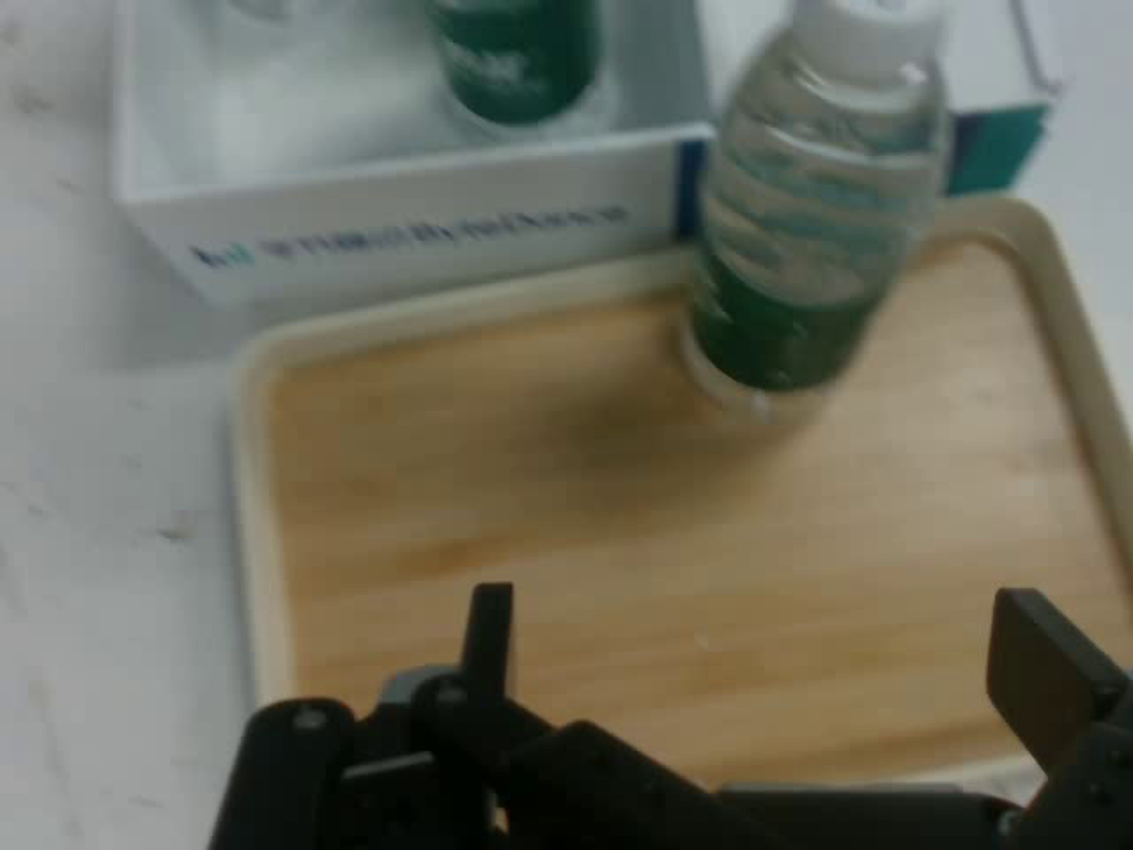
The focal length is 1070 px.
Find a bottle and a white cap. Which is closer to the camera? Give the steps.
Bottle: pixel (824, 181), depth ≈ 25.9 cm
White cap: pixel (855, 39), depth ≈ 21.9 cm
Comparison: 21.9 < 25.9
Answer: white cap
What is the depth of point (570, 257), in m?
0.40
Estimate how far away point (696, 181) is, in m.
0.36
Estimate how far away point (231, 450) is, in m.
0.40
